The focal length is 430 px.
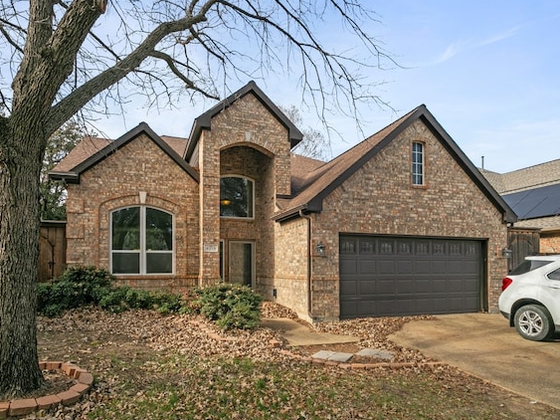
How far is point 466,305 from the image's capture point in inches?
486

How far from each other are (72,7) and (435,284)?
1063 centimetres

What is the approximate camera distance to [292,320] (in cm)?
1082

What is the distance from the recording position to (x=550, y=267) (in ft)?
27.5

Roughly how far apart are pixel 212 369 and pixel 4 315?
8.83ft

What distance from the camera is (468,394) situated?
5.51m

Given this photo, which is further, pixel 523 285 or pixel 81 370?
pixel 523 285

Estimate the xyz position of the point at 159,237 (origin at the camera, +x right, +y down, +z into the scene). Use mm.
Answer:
(-3670, 834, 13234)

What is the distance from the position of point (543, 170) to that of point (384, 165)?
1656 cm

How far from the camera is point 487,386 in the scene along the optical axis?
234 inches

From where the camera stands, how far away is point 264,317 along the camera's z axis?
36.4ft

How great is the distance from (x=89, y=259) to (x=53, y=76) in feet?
27.6

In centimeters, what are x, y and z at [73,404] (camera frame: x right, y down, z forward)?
(-214, 201, 450)

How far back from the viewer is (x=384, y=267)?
37.6 feet

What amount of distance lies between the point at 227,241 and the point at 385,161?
6.17 m

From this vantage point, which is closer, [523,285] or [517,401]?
[517,401]

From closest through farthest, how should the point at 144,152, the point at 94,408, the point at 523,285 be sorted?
1. the point at 94,408
2. the point at 523,285
3. the point at 144,152

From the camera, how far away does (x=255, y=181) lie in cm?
1537

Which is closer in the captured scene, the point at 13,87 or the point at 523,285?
the point at 13,87

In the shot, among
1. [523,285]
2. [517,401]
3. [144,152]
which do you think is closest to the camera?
[517,401]

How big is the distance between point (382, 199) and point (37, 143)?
8554mm

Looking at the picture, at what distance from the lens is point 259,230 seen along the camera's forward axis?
15060 mm

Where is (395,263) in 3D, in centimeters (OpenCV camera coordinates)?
(311, 143, 1155)
